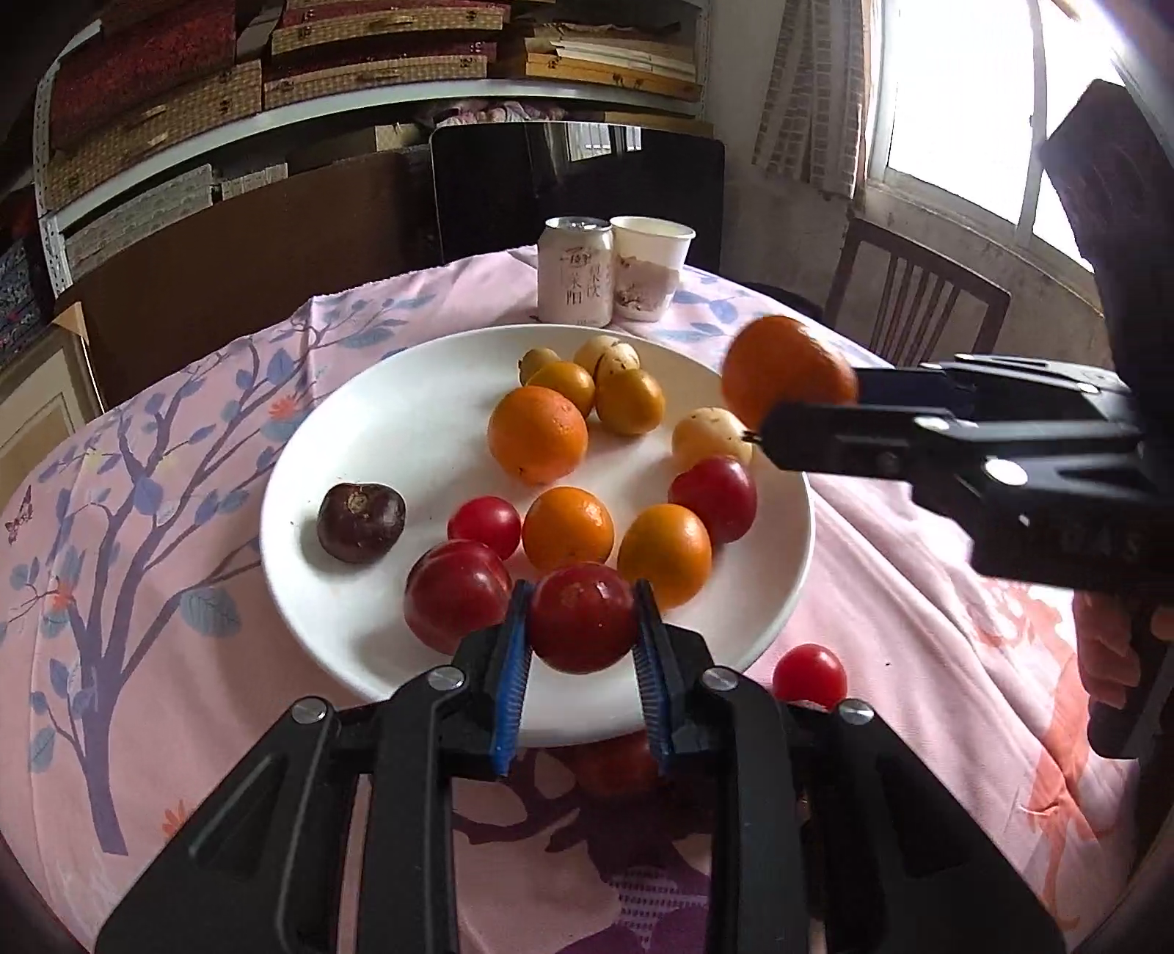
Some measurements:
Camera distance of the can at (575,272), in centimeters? 32.5 cm
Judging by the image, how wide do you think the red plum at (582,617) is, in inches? 1.0 in
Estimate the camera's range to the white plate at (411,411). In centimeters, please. 25.5 cm
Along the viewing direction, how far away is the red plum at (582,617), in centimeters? 10.5 cm
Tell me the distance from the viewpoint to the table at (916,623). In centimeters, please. 17.3 cm
